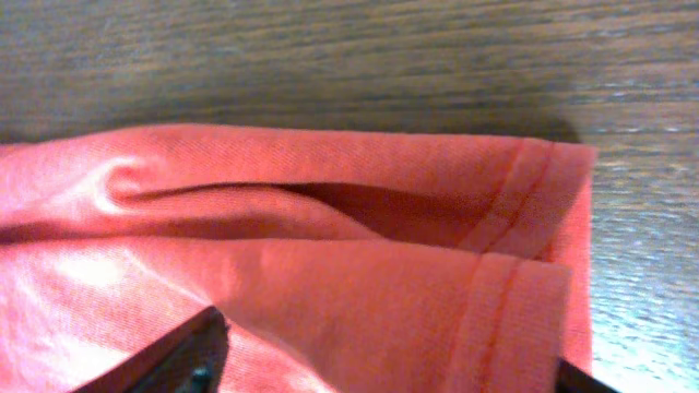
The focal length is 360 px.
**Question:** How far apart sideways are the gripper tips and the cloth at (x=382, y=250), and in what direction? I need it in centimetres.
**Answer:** Right: 0.9 cm

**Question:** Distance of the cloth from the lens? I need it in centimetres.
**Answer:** About 8.6 cm

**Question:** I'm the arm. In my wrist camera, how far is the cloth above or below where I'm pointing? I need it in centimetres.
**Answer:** Up: 2.3 cm

